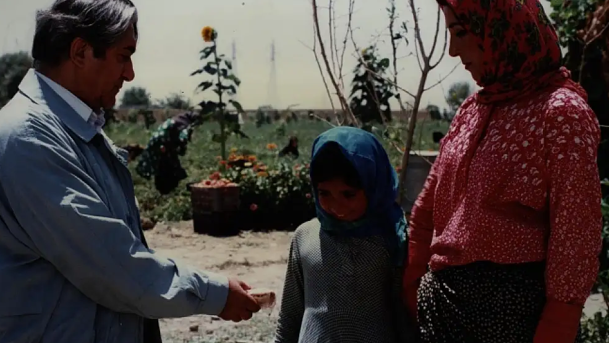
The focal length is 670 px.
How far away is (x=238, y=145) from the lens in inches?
522

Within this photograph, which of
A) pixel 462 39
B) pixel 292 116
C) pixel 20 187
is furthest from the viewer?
pixel 292 116

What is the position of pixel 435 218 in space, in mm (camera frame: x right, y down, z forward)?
(363, 131, 1878)

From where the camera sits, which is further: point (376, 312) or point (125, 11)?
point (376, 312)

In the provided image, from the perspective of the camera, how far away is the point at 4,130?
141 cm

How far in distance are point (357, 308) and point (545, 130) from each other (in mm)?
806

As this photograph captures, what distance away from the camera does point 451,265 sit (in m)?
1.74

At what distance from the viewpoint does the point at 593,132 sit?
157 cm

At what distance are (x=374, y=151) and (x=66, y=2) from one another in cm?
100

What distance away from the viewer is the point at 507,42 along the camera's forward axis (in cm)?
168

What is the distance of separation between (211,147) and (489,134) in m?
11.6

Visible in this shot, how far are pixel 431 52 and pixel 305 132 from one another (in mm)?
13851

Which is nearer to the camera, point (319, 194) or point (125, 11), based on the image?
point (125, 11)

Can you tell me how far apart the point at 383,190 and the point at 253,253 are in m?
4.16

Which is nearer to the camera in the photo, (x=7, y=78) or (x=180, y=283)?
(x=180, y=283)

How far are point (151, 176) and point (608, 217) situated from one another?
7200 mm

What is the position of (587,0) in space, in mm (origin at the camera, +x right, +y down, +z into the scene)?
(1872, -1133, 4509)

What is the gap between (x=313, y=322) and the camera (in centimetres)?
211

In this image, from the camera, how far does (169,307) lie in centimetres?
149

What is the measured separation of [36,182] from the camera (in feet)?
4.47

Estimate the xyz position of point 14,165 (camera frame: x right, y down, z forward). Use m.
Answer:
(-0.60, -0.01, 1.37)

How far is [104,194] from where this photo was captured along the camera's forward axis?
59.1 inches

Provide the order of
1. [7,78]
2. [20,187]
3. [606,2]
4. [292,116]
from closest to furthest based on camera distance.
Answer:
[20,187], [606,2], [7,78], [292,116]
